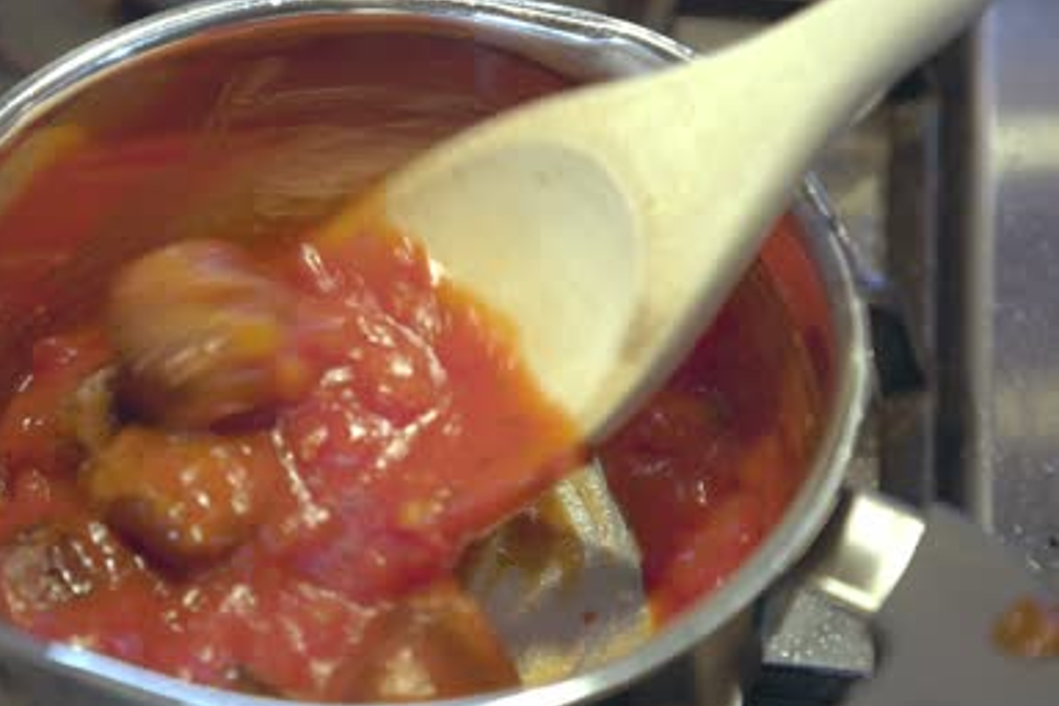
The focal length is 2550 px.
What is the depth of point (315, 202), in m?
0.48
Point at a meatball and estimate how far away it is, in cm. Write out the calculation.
Position in the image: (202, 337)
Endpoints: (111, 285), (304, 390)
Apparent span = √((304 - 111)² + (390 - 285)²) = 220 px
Real span ≈ 3.7 cm
Distance from the camera = focal length · real span / apparent span = 2550 · 3.7 / 220 = 42.9 cm
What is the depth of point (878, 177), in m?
0.51
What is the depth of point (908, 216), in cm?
49.6
